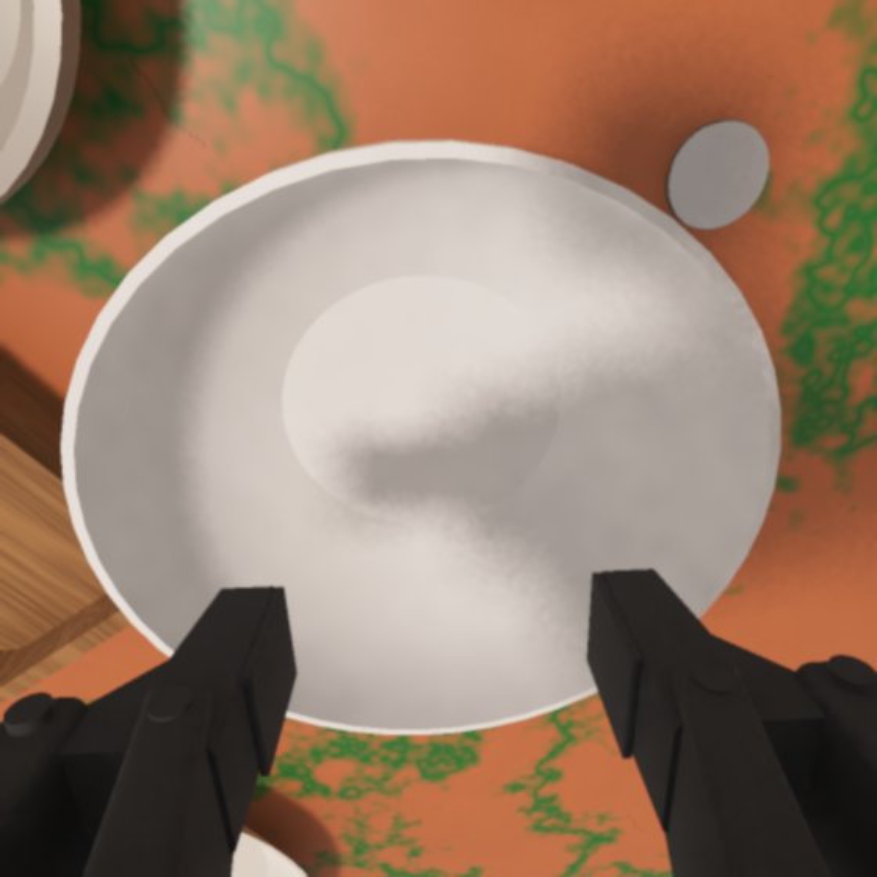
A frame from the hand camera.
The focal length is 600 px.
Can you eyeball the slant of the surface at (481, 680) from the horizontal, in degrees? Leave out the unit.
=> 81
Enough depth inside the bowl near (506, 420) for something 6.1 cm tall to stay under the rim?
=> no
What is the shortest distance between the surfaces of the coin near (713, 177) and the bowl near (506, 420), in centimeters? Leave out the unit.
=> 2.4
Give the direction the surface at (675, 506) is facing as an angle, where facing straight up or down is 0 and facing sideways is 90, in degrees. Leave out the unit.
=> 64
